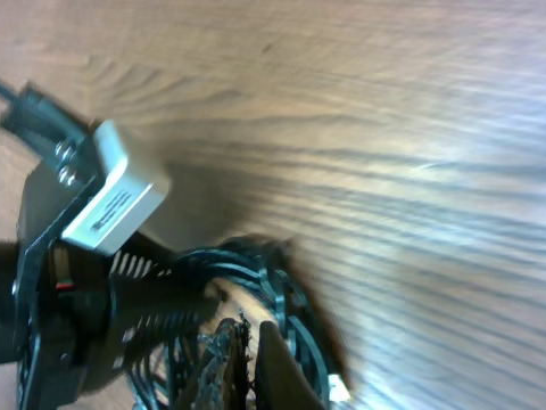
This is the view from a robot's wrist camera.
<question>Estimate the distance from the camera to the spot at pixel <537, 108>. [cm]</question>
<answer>15.6 cm</answer>
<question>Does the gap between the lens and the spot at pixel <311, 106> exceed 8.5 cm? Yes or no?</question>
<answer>yes</answer>
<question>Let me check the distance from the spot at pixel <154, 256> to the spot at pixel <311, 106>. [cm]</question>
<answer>12.5 cm</answer>
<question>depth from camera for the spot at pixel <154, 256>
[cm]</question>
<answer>21.3 cm</answer>
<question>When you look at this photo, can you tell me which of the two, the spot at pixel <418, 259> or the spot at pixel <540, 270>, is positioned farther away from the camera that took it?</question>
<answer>the spot at pixel <418, 259></answer>
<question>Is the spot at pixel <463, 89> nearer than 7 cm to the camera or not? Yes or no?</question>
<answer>no</answer>
